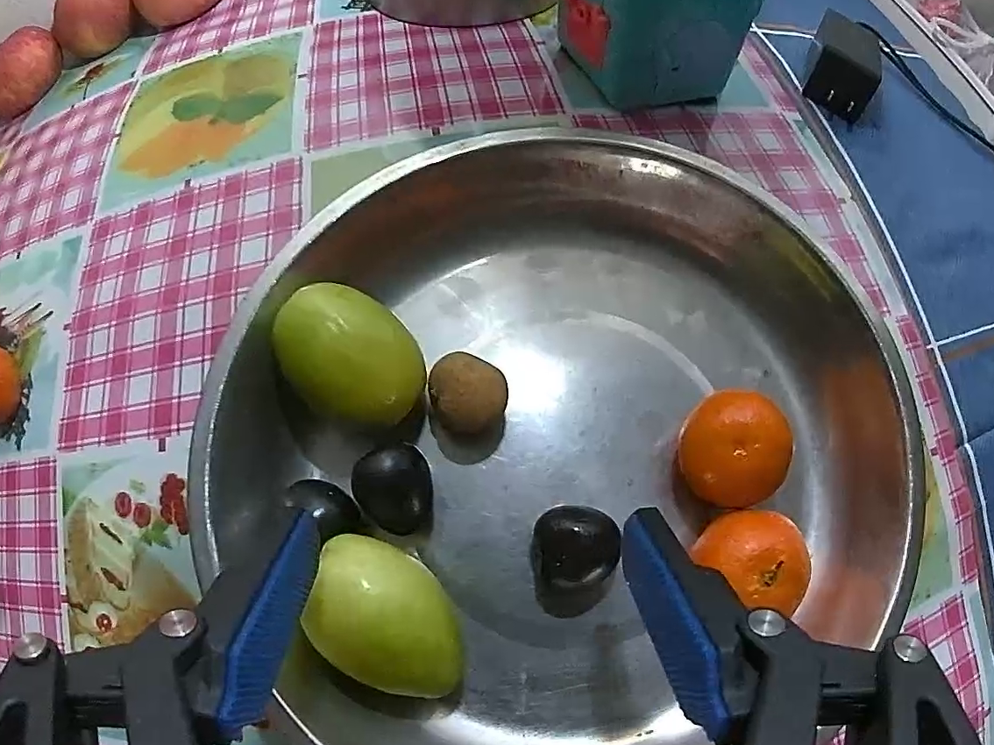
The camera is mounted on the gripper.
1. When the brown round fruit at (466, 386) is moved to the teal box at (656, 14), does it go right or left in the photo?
right
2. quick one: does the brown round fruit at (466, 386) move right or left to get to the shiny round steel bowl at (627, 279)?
right
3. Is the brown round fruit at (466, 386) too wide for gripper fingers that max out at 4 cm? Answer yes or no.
No.
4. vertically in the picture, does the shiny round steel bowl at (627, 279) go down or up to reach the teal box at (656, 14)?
up
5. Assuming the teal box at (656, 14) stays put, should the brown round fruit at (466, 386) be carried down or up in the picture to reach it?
up
